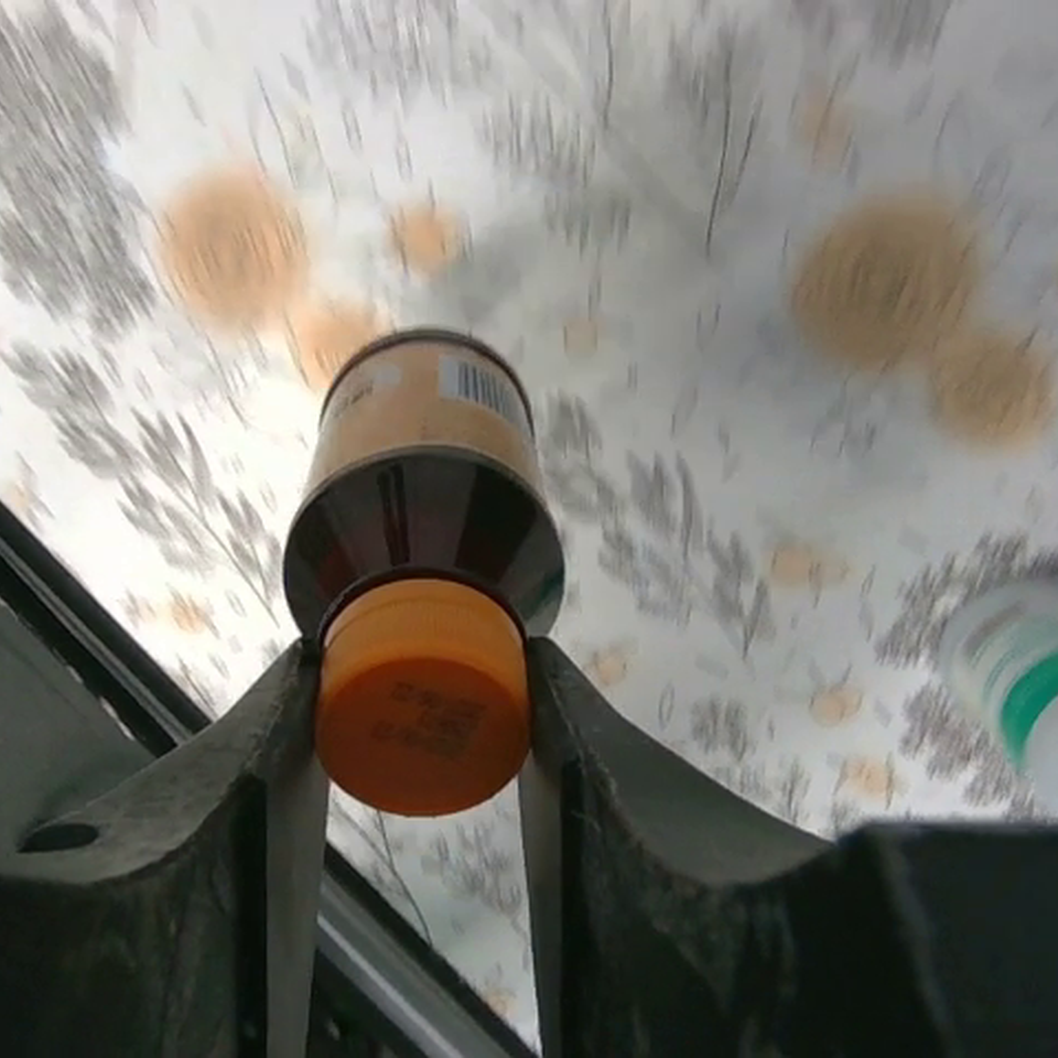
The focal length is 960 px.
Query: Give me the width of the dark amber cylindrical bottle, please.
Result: 1.7 in
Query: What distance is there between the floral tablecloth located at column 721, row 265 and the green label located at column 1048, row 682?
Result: 5.1 in
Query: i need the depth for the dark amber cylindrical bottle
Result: 5.5 in
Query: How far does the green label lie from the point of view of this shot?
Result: 8.8 in
